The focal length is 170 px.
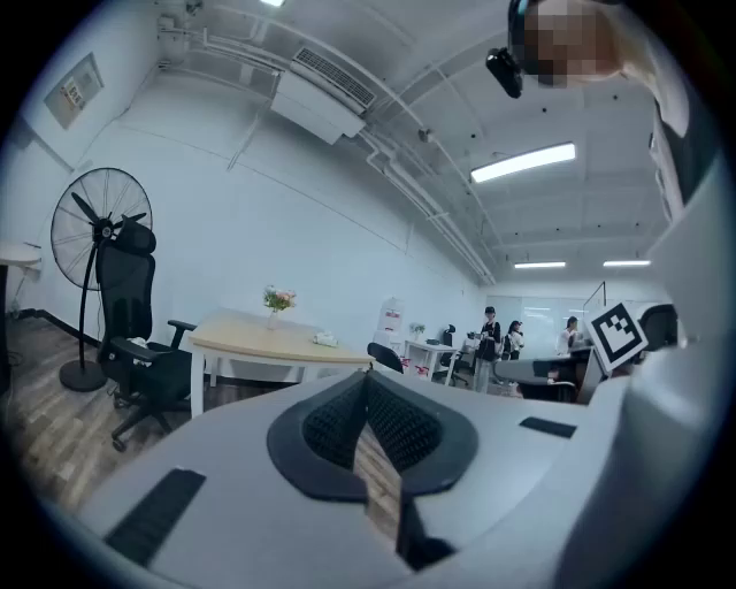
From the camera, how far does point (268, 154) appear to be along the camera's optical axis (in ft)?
4.621

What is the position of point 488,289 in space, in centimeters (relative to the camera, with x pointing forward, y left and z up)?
(461.2, -364.9, 4.3)

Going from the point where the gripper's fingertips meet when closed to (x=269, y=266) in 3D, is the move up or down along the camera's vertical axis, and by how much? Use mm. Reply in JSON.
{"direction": "up", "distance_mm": 287}

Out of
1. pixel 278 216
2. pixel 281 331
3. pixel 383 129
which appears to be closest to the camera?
pixel 281 331

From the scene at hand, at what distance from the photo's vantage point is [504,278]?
4323mm

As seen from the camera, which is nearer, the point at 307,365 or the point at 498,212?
the point at 307,365

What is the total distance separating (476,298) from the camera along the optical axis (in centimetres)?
466.6

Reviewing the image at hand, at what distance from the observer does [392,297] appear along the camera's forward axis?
7.736 ft

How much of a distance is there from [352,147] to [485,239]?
3.940m

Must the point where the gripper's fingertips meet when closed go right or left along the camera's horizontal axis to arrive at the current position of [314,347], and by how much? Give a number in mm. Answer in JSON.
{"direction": "left", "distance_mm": 316}

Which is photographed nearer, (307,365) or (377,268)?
(307,365)

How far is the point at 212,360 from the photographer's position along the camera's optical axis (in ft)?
3.883

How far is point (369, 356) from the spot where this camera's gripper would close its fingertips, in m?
1.038

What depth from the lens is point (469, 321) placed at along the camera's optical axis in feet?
14.424

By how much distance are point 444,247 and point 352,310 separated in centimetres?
252.2

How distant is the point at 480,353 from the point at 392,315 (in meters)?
1.721

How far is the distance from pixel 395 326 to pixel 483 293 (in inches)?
159.30

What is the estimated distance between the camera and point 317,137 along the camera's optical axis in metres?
1.728

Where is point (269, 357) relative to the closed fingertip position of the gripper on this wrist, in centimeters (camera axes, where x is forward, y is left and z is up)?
(57.1, 43.9, -24.1)

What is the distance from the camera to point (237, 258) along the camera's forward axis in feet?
4.387

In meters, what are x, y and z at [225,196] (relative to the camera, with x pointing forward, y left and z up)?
(1.219, 1.304, 0.876)

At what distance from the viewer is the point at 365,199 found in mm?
2191

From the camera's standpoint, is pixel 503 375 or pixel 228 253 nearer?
pixel 503 375

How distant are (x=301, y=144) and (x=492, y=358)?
13.174 feet

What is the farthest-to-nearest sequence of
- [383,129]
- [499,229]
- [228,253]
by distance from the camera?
[499,229]
[383,129]
[228,253]

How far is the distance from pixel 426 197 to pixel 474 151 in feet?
3.484

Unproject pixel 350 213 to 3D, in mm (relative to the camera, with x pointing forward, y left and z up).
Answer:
(2049, 212, 967)
